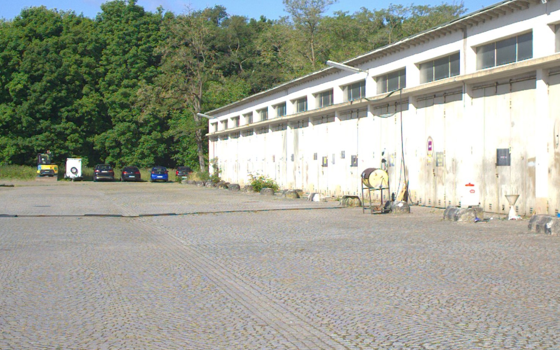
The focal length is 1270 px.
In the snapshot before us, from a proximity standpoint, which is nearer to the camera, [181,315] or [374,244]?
[181,315]

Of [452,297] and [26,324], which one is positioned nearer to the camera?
[26,324]

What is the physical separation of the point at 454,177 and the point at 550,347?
29.8 meters

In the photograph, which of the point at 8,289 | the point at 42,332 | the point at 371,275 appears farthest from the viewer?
the point at 371,275

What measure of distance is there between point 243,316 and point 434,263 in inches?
246

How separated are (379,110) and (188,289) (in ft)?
112

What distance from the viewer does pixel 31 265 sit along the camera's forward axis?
60.9ft

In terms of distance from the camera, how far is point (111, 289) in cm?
1535

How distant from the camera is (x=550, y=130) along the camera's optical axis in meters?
31.7

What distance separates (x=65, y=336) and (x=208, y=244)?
524 inches

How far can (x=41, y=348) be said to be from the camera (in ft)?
34.1

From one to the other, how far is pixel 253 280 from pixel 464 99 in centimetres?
2326

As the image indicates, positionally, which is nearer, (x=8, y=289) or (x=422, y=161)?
(x=8, y=289)

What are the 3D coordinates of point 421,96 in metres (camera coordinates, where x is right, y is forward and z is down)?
(4.86, 43.62, -2.66)

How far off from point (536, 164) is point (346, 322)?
21.3 meters

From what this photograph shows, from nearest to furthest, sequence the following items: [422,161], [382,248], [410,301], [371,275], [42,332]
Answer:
[42,332] < [410,301] < [371,275] < [382,248] < [422,161]

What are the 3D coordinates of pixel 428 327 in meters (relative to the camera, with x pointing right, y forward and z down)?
(1.43, 12.19, 1.45)

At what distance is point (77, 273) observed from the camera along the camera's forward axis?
1749cm

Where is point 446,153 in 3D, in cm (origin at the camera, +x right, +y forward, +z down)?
(537, 4111, -69)

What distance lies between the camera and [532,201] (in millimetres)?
33404

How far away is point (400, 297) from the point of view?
580 inches

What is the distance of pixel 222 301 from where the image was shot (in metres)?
14.5

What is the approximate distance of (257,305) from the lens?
1435 cm
